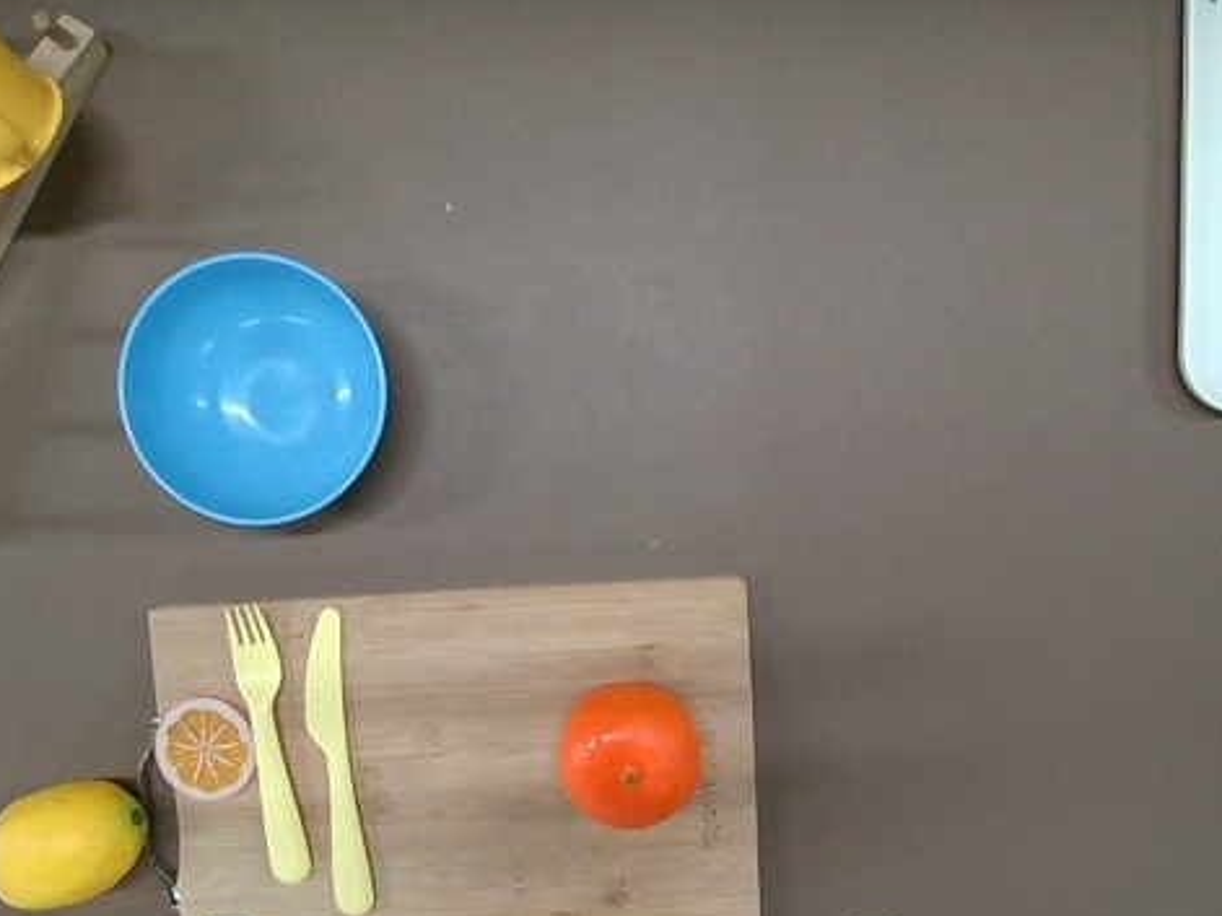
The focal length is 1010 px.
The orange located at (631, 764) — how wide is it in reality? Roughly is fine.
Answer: Close to 0.07 m.
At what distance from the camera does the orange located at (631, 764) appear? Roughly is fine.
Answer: Its depth is about 0.50 m.
